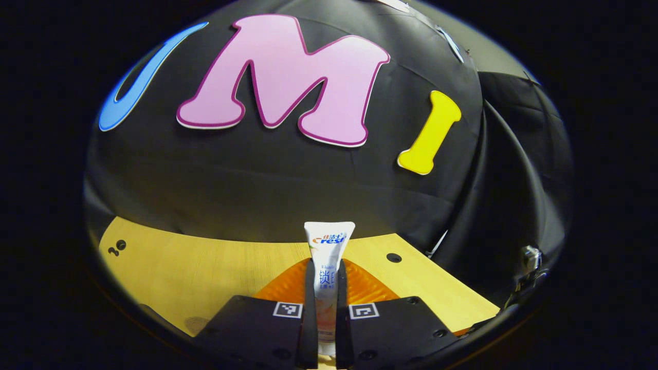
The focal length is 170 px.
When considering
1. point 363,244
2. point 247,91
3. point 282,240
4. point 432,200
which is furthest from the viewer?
point 432,200

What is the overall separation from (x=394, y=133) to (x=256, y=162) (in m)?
0.313

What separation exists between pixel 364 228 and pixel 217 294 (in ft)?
1.516

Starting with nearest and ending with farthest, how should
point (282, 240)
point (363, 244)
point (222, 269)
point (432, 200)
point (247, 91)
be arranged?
point (247, 91) → point (222, 269) → point (282, 240) → point (363, 244) → point (432, 200)

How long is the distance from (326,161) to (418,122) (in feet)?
0.937

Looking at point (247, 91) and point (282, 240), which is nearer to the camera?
point (247, 91)

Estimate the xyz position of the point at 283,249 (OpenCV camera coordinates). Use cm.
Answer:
(-12.5, 18.9, 41.2)

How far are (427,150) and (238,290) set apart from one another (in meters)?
0.645

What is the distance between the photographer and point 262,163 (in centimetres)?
27.2

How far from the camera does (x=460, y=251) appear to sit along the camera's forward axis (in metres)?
0.592

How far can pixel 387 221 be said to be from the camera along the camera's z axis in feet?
1.714

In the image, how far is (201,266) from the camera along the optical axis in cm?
25.3

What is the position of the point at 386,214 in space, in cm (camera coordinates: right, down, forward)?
(18.7, 9.4, 50.1)

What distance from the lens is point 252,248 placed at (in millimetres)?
383

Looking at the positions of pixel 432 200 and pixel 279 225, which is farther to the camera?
pixel 432 200

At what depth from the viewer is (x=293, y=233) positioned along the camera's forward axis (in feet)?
1.312

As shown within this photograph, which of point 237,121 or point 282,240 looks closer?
point 237,121

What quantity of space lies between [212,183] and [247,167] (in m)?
0.078

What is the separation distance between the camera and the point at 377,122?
321 mm

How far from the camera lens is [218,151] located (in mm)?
226

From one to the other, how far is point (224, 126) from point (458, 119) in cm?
64.7

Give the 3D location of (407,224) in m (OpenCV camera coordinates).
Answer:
(0.311, 0.162, 0.586)

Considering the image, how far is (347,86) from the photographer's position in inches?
9.92
